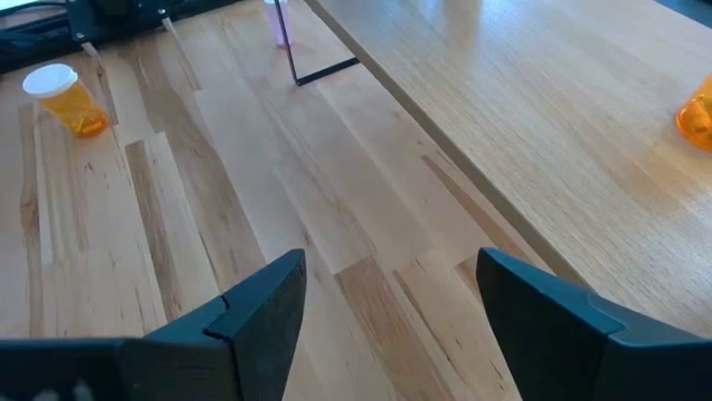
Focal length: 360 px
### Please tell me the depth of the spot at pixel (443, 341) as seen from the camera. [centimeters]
26.8 cm.

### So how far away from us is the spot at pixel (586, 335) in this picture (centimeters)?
6.2 cm.

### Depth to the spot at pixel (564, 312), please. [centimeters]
6.7 cm.

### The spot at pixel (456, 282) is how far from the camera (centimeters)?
29.3 cm.

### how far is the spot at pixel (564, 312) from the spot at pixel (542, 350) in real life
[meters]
0.013 m.

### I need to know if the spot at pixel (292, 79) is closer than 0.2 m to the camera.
No.

